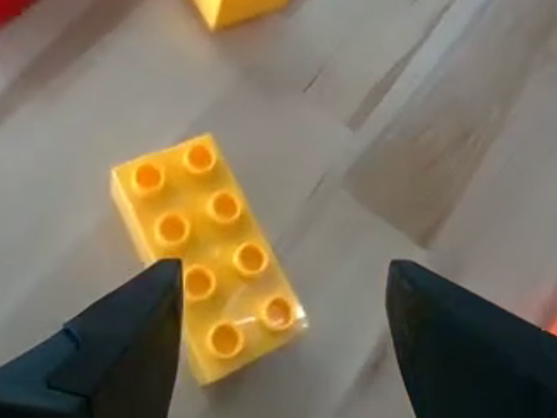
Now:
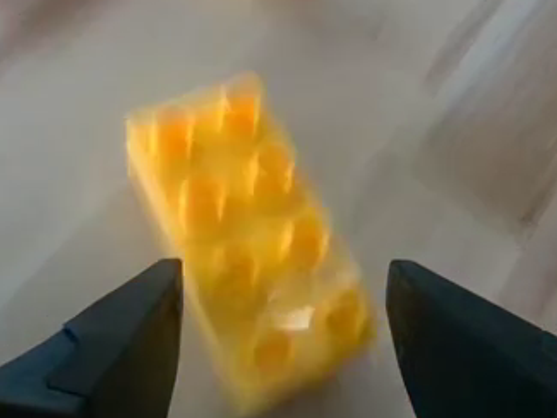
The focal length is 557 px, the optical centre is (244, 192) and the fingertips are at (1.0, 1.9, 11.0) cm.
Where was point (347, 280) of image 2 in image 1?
[283, 286]
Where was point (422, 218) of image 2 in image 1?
[346, 236]
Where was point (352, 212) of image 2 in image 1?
[289, 232]
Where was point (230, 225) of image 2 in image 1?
[194, 246]
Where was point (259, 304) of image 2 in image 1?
[214, 305]
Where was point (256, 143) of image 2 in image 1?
[213, 184]
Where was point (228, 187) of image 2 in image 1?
[193, 218]
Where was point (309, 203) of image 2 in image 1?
[255, 229]
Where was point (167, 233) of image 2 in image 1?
[143, 253]
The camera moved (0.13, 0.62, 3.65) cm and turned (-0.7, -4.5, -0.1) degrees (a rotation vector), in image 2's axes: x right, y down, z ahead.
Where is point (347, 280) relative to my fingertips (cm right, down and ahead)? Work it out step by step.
In image 1: (283, 286)
Lens distortion: small
With the camera's turn undone = (283, 286) rotated by (0.7, 4.5, 0.1) degrees = (327, 280)
Parallax in x = 327 - 347 = -20 px
Pixels from centre = 327 - 244 = 83 px
Depth = (focal length · move right - pixels from centre · move ahead) / parallax = (557 · 0.13 - 83 · 3.65) / (-20) = (72.41 - 302.95) / (-20) = -230.54 / (-20) = 11.5 cm
Right of the camera = (x - centre x) · depth / focal length = (347 - 244) · 11.5 / 557 = 2.1 cm
Down from the camera = (y - centre y) · depth / focal length = (280 - 192) · 11.5 / 557 = 1.8 cm
Offset = (right, down, depth) - fingertips = (2.1, 1.8, 11.5) - (1.0, 1.9, 11.0) = (1.1, -0.1, 0.5) cm
Between the fingers? maybe
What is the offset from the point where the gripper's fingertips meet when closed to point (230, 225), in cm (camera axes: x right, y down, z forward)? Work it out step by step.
In image 1: (194, 246)
Lens distortion: small
With the camera's turn undone = (194, 246) rotated by (0.7, 4.5, 0.1) degrees = (238, 239)
Parallax in y = 239 - 225 = 14 px
Pixels from centre = 239 - 192 = 47 px
Depth = (focal length · move down - pixels from centre · move ahead) / parallax = (557 · 0.62 - 47 · 3.65) / 14 = (345.34 - 171.55) / 14 = 173.79 / 14 = 12.4 cm
Right of the camera = (x - centre x) · depth / focal length = (230 - 244) · 12.4 / 557 = -0.3 cm
Down from the camera = (y - centre y) · depth / focal length = (225 - 192) · 12.4 / 557 = 0.7 cm
Offset = (right, down, depth) - fingertips = (-0.3, 0.7, 12.4) - (1.0, 1.9, 11.0) = (-1.3, -1.2, 1.4) cm
Between the fingers? no
